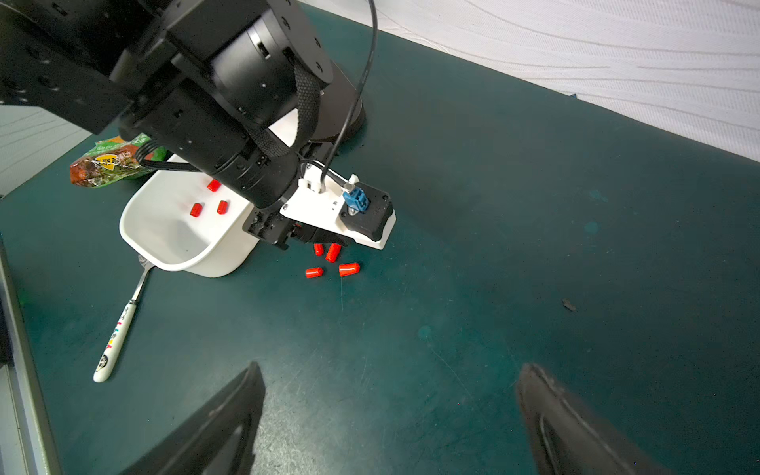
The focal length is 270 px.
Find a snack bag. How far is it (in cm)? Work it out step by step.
Location: (109, 164)
Endpoints: (105, 140), (115, 180)
Apparent size = √((115 - 105)² + (180 - 140)²) = 41 px
Actual size ≈ 6.3 cm
Distance = focal length · actual size / apparent size = 270 · 6.3 / 41 = 41.5 cm
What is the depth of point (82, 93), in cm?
13.4
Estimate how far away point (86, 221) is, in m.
0.44
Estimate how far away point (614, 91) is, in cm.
37.6
